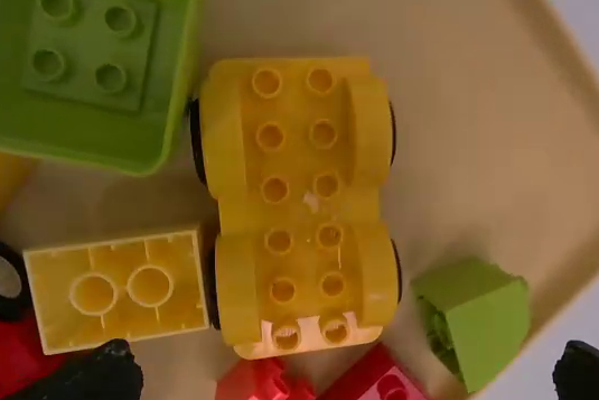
Q: Using only one horizontal arrow key, which one, left or right, walks a crosshair from the green hollow block located at (93, 47) onto the green angled block located at (479, 322)?
(A) left (B) right
A: B
Q: To pan the camera from the yellow block located at (122, 290) toward the green angled block located at (479, 322), which way should it not turn, right or left?
(A) left (B) right
A: A
Q: If the photo is cropped starting at the upper edge, would the green hollow block located at (93, 47) be removed before the green angled block located at (479, 322)?
(A) no (B) yes
A: B
Q: Would a gripper entering from the right border of the photo reach the yellow block located at (122, 290) sooner than one entering from the left border?
(A) no (B) yes
A: A
Q: Sweeping your gaze up the frame from its lower edge, which would you notice first, the green hollow block located at (93, 47) or the green angled block located at (479, 322)?
(A) the green angled block (B) the green hollow block
A: A
